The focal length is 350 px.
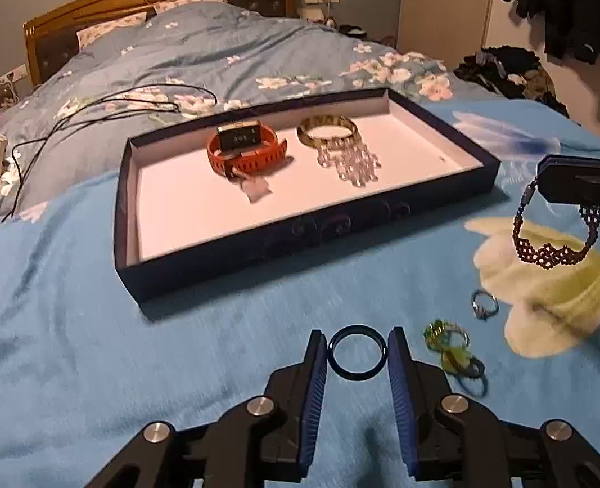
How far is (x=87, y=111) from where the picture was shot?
58.3cm

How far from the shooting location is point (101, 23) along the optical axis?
58.96 inches

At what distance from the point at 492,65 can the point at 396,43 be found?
4.239 ft

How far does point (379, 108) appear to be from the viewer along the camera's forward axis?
38.0 centimetres

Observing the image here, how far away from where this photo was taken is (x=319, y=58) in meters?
0.979

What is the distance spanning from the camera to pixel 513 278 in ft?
0.645

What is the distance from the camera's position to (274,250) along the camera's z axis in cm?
21.7

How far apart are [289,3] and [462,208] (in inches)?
88.52

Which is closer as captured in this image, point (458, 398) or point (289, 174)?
point (458, 398)

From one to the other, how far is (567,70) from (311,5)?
1697mm

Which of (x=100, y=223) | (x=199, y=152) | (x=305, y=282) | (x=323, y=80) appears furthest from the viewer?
(x=323, y=80)

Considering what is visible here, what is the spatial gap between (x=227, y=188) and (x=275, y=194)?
0.138 ft

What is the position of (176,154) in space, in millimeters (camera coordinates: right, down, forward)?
(-127, -89, 328)

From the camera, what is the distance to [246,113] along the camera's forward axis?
0.338 meters

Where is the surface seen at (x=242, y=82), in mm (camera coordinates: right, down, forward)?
(-172, -444, 881)

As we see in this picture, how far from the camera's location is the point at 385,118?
375 millimetres

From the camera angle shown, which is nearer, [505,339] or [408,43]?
[505,339]

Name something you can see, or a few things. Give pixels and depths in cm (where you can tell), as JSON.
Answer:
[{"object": "clear bead bracelet", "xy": [348, 162]}, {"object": "black ring", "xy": [357, 352]}, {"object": "gold bangle", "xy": [327, 129]}, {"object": "orange watch", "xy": [244, 151]}, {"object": "dark blue tray", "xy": [298, 236], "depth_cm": 21.7}, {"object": "black cable", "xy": [100, 118]}]
